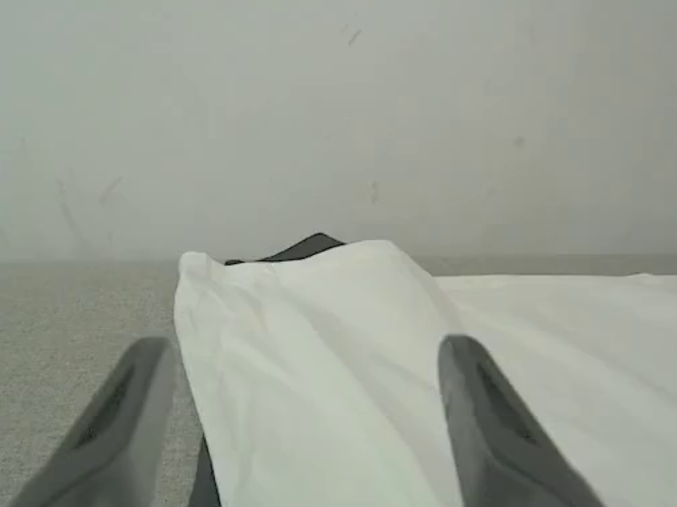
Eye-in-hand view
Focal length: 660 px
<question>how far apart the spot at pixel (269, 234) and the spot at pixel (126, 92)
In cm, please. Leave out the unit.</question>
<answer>16.8</answer>
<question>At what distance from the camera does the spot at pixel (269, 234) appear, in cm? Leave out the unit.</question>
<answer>58.9</answer>
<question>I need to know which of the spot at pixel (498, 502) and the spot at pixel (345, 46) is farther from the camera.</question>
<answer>spot at pixel (345, 46)</answer>
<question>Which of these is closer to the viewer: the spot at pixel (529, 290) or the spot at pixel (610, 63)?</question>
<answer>spot at pixel (529, 290)</answer>
